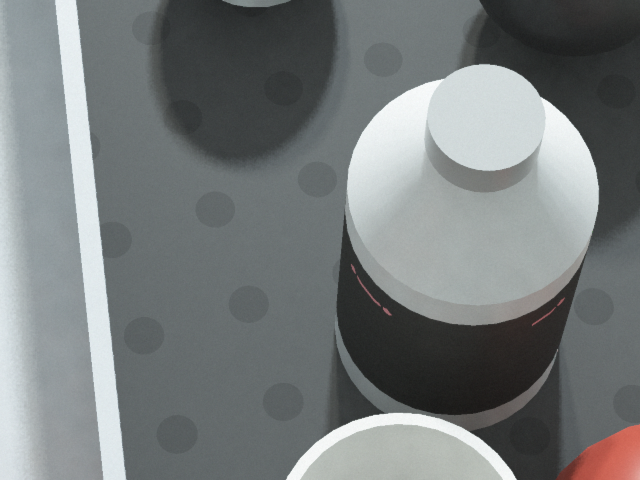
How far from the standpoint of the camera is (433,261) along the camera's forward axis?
0.71 meters

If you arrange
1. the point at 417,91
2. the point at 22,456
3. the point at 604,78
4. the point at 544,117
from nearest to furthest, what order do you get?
the point at 544,117 → the point at 417,91 → the point at 22,456 → the point at 604,78

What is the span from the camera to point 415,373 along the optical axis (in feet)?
2.52

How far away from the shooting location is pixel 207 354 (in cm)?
81.5

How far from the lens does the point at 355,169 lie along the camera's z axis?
0.73m

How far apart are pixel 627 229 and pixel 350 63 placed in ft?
0.33

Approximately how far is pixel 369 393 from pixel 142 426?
0.07m

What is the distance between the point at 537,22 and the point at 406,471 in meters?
0.16

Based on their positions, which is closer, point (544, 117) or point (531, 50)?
point (544, 117)

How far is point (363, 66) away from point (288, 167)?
0.139 ft

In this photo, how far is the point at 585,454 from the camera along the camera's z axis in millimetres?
749

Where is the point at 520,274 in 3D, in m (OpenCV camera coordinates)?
(0.052, 0.009, 0.715)

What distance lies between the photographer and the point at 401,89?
852mm

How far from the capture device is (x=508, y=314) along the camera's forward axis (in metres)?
0.73

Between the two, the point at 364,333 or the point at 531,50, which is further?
the point at 531,50

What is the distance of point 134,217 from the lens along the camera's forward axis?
2.729 feet

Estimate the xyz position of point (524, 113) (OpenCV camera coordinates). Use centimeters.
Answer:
(5.2, -3.2, 69.2)

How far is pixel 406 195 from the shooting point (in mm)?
711

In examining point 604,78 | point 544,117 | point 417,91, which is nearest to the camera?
point 544,117

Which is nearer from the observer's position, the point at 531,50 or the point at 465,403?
the point at 465,403

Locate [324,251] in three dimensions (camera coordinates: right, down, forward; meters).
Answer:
(0.001, 0.003, 0.829)

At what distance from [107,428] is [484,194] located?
11.8 cm

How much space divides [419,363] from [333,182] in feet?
0.32
